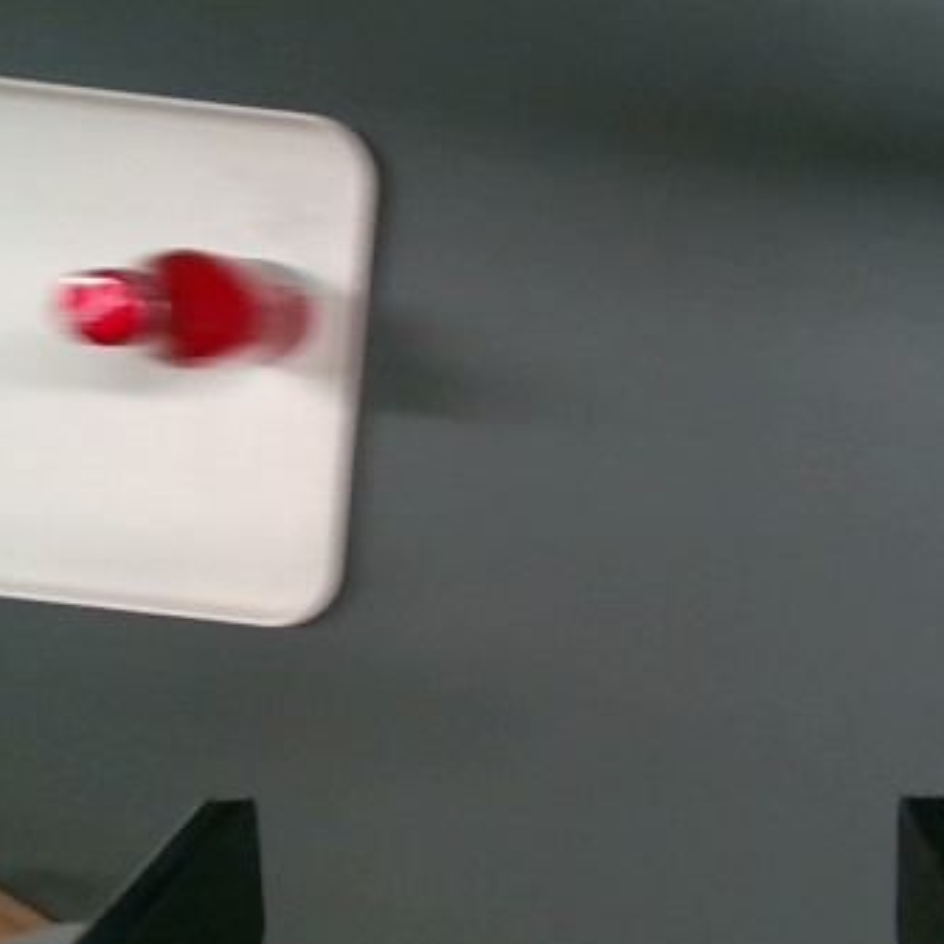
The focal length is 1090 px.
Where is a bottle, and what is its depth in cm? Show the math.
Location: (186, 304)
Endpoints: (182, 251), (182, 363)
Apparent size = 363 - 251 = 112 px
Actual size ≈ 4.6 cm
Depth = focal length * actual size / apparent size = 1090 * 4.6 / 112 = 44.8 cm
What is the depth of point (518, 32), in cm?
55.3
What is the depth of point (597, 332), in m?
0.571
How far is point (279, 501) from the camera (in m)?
0.575
